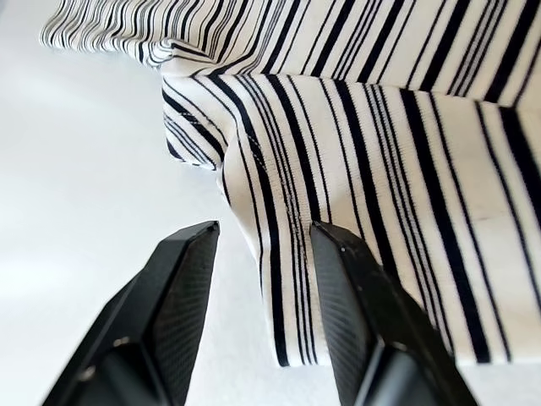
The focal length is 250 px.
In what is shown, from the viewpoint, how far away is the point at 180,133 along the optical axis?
13.4 cm

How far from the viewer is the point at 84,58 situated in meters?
0.209

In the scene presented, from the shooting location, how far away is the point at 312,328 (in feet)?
0.323

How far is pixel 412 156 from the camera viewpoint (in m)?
0.092

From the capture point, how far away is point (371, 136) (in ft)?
0.324

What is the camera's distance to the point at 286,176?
0.108 m

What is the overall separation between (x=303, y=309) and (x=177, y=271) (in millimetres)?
56

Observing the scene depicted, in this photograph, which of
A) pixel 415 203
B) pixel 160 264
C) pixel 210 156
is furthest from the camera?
pixel 210 156

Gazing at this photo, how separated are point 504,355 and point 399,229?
1.87 inches

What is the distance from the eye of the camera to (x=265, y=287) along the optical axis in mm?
106

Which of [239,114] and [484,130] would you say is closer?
[484,130]

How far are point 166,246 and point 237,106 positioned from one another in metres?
0.079

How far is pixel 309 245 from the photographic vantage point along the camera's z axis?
0.101 metres

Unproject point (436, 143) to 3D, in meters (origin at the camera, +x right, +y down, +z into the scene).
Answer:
(0.058, -0.026, 0.090)

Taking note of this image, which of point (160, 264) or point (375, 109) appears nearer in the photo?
point (160, 264)

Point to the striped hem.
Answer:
[287, 280]

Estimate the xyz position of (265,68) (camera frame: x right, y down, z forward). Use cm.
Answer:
(-0.3, -7.2, 12.5)

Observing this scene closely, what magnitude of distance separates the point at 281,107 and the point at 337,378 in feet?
0.337
